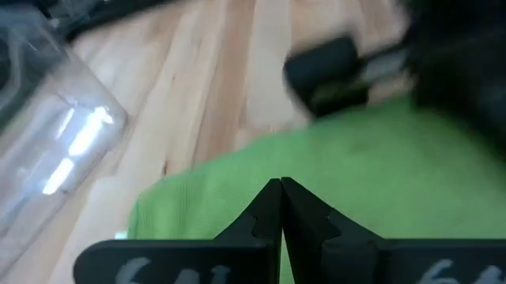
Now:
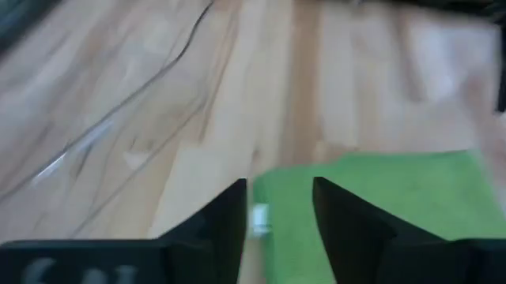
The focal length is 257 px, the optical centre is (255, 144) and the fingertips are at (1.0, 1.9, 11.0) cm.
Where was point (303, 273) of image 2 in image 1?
out of view
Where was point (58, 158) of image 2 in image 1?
out of view
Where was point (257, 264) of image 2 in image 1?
out of view
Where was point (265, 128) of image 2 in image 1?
[180, 134]
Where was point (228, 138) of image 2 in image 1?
[142, 157]
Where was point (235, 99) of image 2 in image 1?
[156, 113]
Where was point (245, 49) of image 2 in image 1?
[175, 60]
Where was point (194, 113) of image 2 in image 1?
[115, 140]
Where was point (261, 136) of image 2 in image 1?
[174, 144]
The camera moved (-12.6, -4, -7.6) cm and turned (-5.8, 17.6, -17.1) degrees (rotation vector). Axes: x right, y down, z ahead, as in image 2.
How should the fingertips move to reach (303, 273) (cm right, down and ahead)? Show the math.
Match in image 1: out of view, so can't triangulate
Depth ≈ 19.5 cm
Right of the camera = (x - centre x) * depth / focal length = (303 - 255) * 19.5 / 257 = 3.6 cm
Down from the camera = (y - centre y) * depth / focal length = (273 - 144) * 19.5 / 257 = 9.8 cm
From the fingertips = (right, down, depth) - fingertips = (3.6, 9.8, 19.5) - (1.0, 1.9, 11.0) = (2.6, 7.9, 8.5) cm
Is that point where the fingertips would close? no
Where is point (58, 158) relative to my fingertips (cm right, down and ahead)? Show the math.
Match in image 1: out of view, so can't triangulate
Depth ≈ 22.4 cm
Right of the camera ≈ -17.4 cm
Down from the camera ≈ 1.3 cm
From the fingertips = (right, down, depth) - fingertips = (-17.4, 1.3, 22.4) - (1.0, 1.9, 11.0) = (-18.4, -0.6, 11.4) cm
Is that point where the fingertips would close? no
